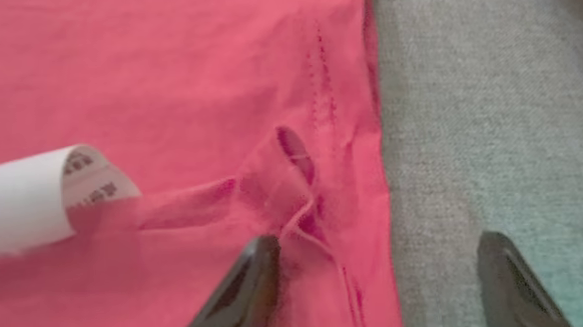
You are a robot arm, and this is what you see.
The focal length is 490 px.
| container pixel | Not in view. |
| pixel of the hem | 370,141 |
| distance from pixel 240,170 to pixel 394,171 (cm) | 3.5 |
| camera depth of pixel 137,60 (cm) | 14.5 |
